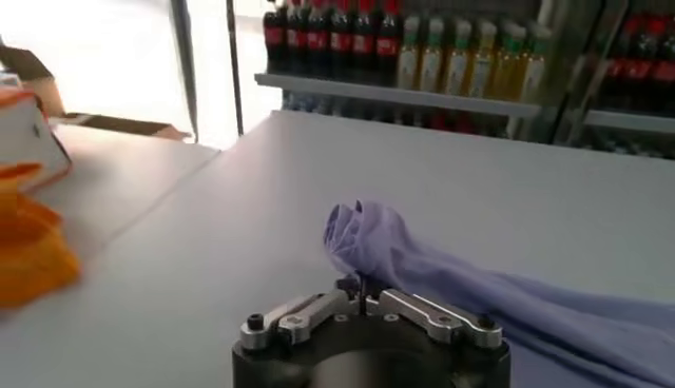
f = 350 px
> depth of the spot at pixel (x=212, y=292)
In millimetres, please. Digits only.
280
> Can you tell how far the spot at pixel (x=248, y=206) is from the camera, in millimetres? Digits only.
381
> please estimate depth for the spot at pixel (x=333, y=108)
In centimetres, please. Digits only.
128.0
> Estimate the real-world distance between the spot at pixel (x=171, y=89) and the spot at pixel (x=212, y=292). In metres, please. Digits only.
1.970
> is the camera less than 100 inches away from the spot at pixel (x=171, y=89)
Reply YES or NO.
YES
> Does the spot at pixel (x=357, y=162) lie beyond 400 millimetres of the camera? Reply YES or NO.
YES
